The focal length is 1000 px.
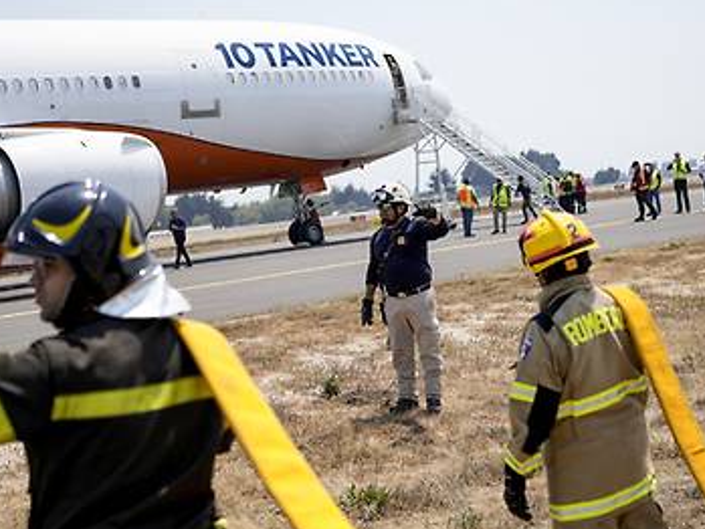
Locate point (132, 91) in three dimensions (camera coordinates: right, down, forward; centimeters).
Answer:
(-460, -360, 2109)

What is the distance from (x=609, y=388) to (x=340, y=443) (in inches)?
171

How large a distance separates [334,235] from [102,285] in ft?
111

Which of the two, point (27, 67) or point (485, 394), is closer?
point (485, 394)

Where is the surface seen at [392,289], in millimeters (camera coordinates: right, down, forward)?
(386, 242, 9445)

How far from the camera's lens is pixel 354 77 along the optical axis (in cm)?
2606

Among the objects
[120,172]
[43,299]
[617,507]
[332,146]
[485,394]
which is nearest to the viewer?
[43,299]

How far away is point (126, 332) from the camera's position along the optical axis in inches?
111

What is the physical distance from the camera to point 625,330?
440cm

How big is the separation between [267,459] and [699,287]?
1334 centimetres

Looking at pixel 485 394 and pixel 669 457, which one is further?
pixel 485 394

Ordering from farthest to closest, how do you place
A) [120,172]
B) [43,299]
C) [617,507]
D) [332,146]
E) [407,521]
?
1. [332,146]
2. [120,172]
3. [407,521]
4. [617,507]
5. [43,299]

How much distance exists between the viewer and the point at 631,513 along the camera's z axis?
4.28 meters

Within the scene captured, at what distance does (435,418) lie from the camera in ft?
29.7

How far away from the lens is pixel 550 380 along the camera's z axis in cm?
424

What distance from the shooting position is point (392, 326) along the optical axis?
9.52 metres

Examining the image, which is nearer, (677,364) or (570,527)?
(570,527)

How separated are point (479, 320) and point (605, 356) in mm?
9241

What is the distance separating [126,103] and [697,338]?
533 inches

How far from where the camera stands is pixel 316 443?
8.40 metres

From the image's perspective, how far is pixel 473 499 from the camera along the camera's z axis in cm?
697

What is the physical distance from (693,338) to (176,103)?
44.6 feet

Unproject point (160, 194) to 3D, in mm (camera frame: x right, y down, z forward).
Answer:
(-3408, -1233, 17842)
